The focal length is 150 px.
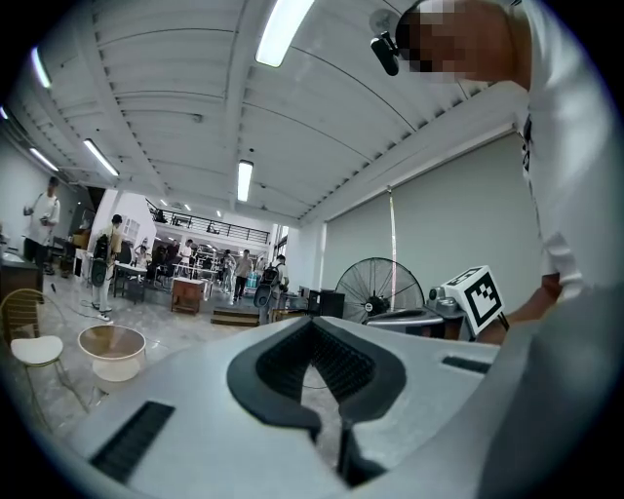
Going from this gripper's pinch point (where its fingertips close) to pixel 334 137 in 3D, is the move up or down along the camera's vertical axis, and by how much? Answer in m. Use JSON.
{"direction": "up", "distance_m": 1.404}

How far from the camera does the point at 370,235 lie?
216.7 centimetres

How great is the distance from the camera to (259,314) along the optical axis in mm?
2704

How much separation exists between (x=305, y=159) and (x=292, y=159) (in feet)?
0.680

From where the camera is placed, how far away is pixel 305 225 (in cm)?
399.7

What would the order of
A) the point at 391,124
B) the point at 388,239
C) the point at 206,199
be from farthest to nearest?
the point at 206,199 → the point at 388,239 → the point at 391,124

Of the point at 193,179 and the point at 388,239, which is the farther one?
the point at 193,179

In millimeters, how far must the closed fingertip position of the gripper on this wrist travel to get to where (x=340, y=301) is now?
2108

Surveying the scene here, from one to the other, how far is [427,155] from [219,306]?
4725mm

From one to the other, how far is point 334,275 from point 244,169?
234.9 cm

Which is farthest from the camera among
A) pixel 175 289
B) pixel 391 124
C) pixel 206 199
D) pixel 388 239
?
pixel 206 199

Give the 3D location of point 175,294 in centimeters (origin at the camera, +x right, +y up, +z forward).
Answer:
(-293.8, -109.0, 247.4)

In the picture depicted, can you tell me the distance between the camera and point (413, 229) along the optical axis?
1532 millimetres

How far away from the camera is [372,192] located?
209.1cm

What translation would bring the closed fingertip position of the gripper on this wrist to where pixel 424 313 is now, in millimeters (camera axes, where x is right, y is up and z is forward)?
(162, -47, 63)

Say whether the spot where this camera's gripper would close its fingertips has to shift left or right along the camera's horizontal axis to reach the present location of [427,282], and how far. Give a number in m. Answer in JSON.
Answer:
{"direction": "right", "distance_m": 1.235}

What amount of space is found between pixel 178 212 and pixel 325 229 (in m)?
5.020

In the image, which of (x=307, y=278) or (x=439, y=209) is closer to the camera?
(x=439, y=209)

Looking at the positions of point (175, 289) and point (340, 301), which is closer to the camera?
point (340, 301)

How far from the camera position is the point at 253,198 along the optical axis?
329.8cm

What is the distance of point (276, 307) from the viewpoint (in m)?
2.670

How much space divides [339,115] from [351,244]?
190.8 cm

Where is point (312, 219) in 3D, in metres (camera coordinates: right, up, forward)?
(0.083, 0.646, 3.670)

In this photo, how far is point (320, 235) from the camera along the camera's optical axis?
333.8cm

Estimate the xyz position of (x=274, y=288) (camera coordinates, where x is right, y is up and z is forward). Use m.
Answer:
(-0.661, -0.834, 2.702)

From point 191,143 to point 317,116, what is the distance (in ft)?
6.248

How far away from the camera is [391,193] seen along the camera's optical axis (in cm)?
189.8
